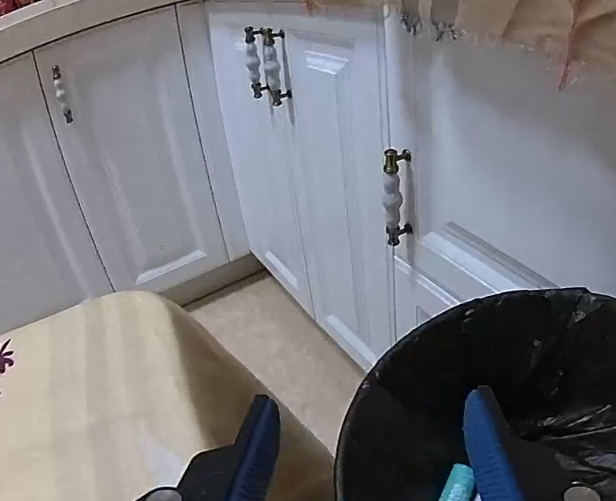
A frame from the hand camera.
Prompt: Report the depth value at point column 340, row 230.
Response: 28.8 in.

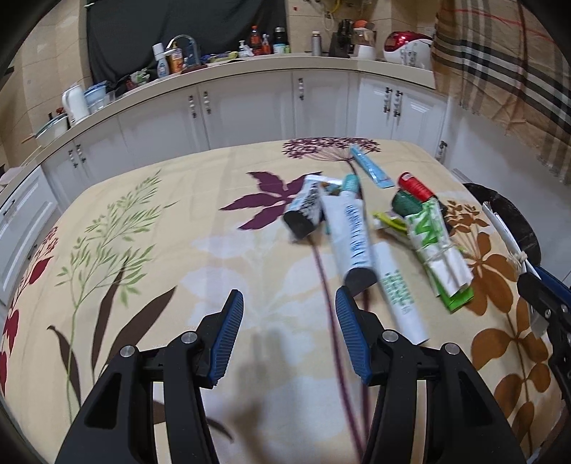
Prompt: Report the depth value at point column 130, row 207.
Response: 10.5 in.

